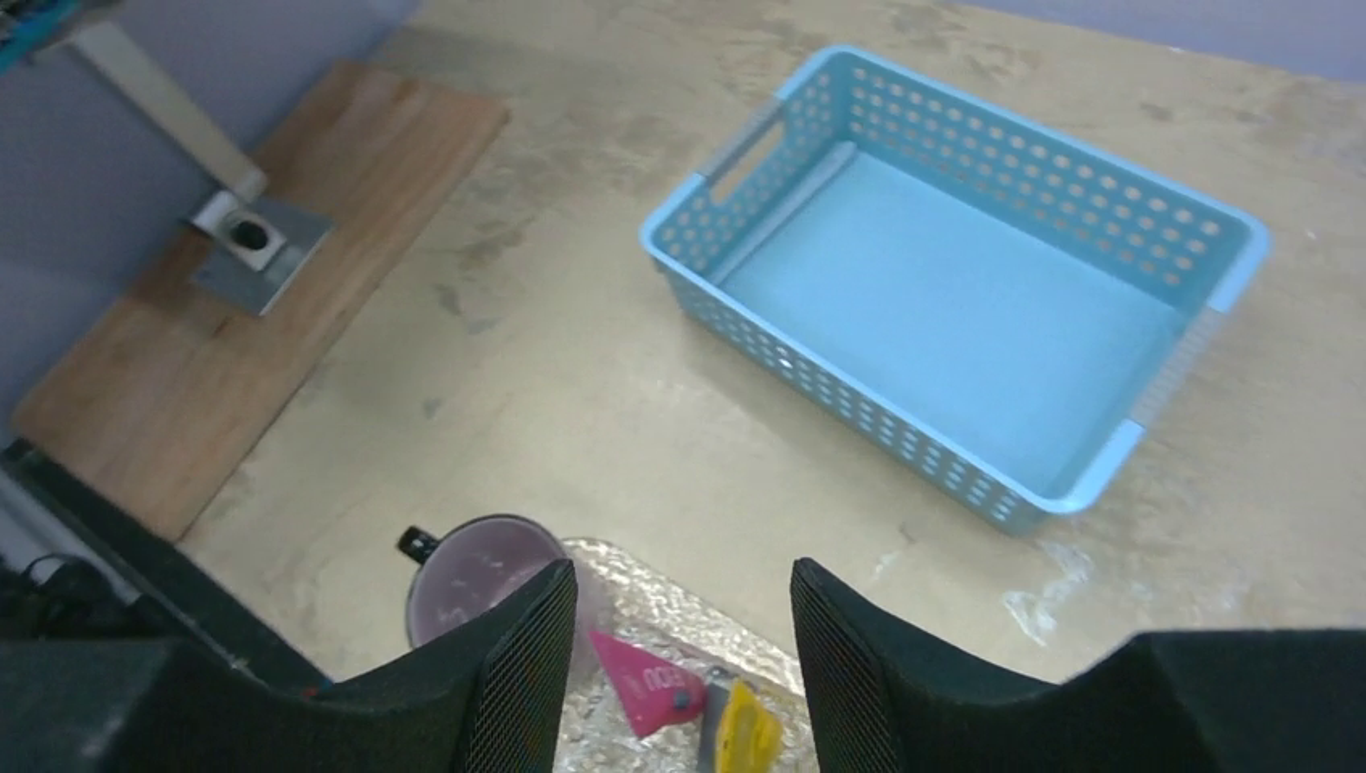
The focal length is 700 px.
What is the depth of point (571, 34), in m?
0.671
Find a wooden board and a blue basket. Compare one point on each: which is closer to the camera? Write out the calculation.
Wooden board: at (149, 411), depth ≈ 54.7 cm
Blue basket: at (970, 277), depth ≈ 47.9 cm
Comparison: 47.9 < 54.7
Answer: blue basket
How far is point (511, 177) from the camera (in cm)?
60.1
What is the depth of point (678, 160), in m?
0.576
